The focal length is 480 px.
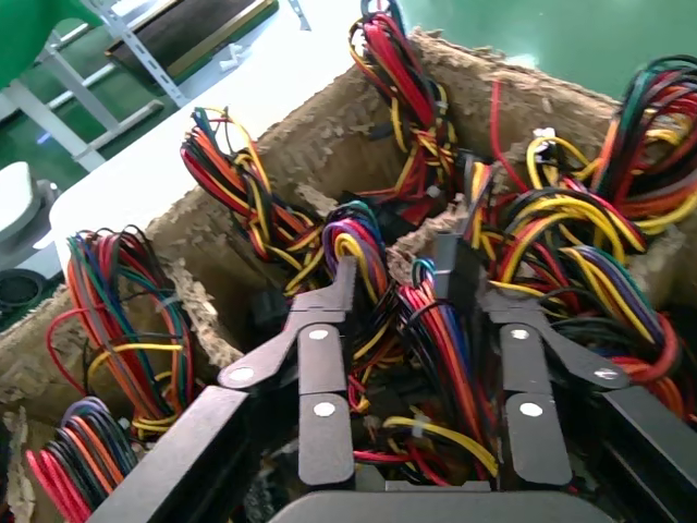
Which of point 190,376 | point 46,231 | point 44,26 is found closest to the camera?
point 190,376

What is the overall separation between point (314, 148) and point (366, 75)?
0.047 meters

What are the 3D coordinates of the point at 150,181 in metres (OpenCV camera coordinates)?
(-0.326, -0.133, 0.810)

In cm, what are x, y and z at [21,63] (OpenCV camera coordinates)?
(-77.4, -46.9, 117.6)

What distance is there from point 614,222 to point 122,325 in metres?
0.199

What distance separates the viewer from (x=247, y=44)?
1622mm

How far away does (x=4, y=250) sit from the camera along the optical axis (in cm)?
168.6

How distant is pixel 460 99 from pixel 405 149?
0.038 metres

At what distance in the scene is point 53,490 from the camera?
6.94 inches

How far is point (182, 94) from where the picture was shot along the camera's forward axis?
4.741 feet

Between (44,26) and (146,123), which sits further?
(146,123)

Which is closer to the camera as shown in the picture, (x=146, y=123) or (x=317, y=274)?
(x=317, y=274)

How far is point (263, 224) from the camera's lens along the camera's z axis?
0.227m

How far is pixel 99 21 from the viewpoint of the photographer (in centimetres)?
122.2

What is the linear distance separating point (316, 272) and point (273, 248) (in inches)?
1.08

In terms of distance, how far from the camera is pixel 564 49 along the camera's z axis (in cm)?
160.5

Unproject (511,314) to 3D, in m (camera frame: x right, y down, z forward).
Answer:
(0.042, 0.014, 0.121)

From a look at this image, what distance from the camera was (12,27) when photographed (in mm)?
1125

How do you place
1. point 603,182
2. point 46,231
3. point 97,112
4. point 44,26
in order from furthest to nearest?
point 97,112
point 46,231
point 44,26
point 603,182

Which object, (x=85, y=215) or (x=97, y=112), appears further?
(x=97, y=112)

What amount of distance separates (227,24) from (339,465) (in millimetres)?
1791

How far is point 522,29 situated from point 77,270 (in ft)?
6.378

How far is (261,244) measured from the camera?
0.761 ft
